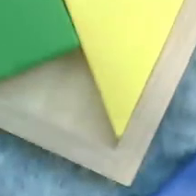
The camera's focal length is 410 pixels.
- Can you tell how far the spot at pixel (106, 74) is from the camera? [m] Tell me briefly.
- Looks like 0.140m.
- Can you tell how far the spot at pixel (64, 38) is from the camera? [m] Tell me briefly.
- Looks like 0.140m.
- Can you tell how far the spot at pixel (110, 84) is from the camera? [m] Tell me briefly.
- Looks like 0.140m.
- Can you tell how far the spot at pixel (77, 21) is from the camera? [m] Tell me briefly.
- Looks like 0.140m.
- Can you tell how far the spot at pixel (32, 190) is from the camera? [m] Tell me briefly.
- Looks like 0.152m.
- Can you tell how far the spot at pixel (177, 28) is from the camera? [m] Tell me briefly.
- Looks like 0.138m.
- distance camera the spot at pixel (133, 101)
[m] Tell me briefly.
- Estimated at 0.139m.
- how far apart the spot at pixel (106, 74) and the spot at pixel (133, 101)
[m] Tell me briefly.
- Around 0.013m, point to point.
